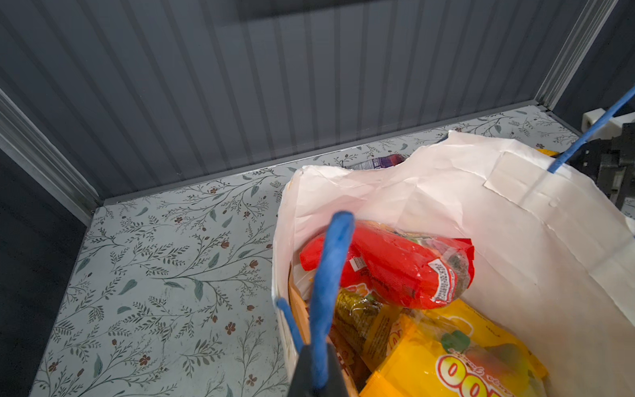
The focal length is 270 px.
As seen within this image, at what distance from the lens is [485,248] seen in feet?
0.94

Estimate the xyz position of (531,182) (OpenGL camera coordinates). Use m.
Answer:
(0.182, 0.012, -0.231)

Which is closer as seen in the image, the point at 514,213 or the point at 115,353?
the point at 514,213

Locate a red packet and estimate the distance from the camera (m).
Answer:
[397, 265], 0.233 m

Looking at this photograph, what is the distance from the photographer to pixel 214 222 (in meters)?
0.55

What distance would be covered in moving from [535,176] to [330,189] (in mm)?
171

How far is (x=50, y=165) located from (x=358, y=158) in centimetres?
63.7

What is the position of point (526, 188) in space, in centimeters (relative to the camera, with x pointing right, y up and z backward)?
(18.2, 0.8, -23.6)

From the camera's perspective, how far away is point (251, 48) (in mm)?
508

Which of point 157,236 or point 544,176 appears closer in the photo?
point 544,176

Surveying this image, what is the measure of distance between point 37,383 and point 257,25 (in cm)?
62.1

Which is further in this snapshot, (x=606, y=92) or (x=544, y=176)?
(x=606, y=92)

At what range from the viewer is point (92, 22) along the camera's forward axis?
42.7 cm

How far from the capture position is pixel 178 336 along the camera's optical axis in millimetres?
410

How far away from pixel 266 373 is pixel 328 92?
0.52 meters

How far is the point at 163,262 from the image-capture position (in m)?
0.50

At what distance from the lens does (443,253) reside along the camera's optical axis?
243 millimetres

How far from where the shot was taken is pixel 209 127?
1.944 ft
